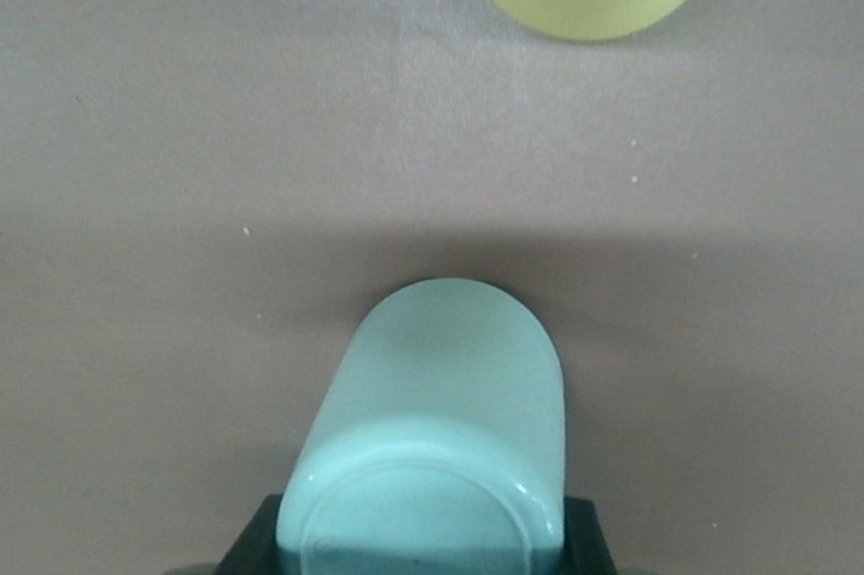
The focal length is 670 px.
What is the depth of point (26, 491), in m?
0.224
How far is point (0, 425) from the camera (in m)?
0.220
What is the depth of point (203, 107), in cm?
19.7
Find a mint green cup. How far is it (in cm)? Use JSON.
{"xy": [422, 515], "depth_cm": 12.2}
